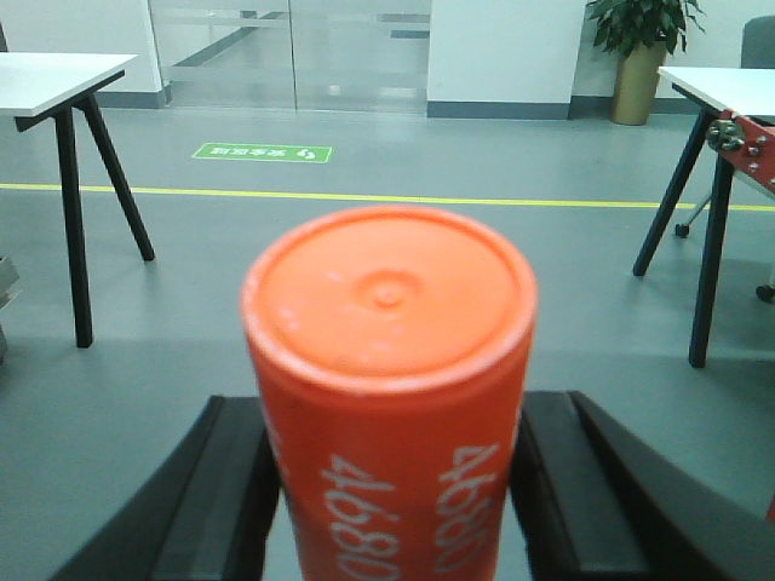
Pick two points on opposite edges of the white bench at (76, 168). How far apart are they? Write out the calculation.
Physical span ≈ 90.5 cm
Endpoints: (64, 53), (93, 329)
Apparent span = √((93 − 64)² + (329 − 53)²) = 278 px
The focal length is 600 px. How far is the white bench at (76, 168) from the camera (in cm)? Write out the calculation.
Depth = focal length × physical span ÷ apparent span = 600 × 90.5 ÷ 278 = 195.3 cm
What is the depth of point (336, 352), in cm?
7.9
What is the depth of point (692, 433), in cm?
153.6
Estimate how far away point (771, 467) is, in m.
1.439
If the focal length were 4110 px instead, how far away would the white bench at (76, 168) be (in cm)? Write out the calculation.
Depth = focal length × physical span ÷ apparent span = 4110 × 90.5 ÷ 278 = 1338.0 cm
